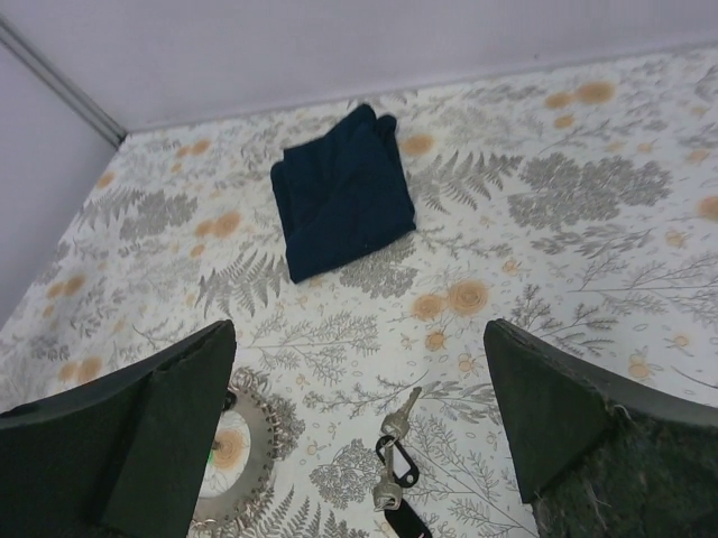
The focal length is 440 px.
Lining my fingers up with the black-tagged key at pixel (405, 521) takes a sideways move of 3.5 cm right.
Moving straight along its axis, the tool tip reaches the level of the black-framed tag at pixel (405, 467) after 3.2 cm.
